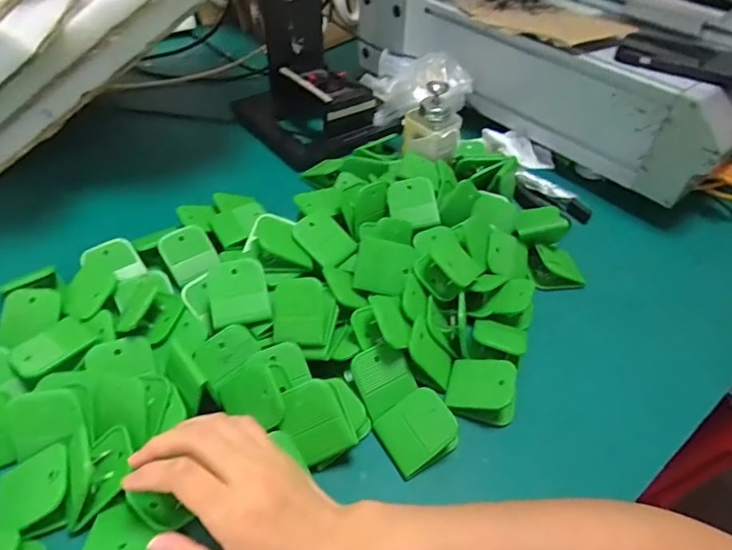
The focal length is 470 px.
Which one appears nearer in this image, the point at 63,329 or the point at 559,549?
the point at 559,549

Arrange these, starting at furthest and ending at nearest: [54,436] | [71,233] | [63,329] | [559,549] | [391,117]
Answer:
[391,117], [71,233], [63,329], [54,436], [559,549]

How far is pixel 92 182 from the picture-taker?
587mm

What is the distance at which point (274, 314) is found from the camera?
39.8 centimetres

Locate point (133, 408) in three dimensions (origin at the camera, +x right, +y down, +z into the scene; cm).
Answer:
(-16.4, 9.3, 33.2)

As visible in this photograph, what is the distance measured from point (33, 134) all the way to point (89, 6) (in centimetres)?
17.9

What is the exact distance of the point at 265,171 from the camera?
1.983ft

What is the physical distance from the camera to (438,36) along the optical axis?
2.299 ft

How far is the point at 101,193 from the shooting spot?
1.915 ft

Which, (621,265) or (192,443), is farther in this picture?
(621,265)

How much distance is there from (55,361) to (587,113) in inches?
23.70

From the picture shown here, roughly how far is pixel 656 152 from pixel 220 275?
46.3 cm

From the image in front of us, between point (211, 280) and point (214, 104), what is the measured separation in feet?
1.266

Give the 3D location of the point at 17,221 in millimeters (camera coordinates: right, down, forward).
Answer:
(-394, -61, 536)

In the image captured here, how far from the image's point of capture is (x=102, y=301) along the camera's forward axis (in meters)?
0.409

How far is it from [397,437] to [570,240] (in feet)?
1.547

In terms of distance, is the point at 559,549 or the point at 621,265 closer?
the point at 559,549

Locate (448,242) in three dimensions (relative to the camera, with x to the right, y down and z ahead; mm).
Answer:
(78, -30, 443)

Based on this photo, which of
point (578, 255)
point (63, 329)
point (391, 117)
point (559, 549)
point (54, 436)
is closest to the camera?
point (559, 549)

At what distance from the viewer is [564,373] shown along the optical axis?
844mm

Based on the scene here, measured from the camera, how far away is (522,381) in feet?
3.011

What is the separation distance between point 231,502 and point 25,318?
0.273 m

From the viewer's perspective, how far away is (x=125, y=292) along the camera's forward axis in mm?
424
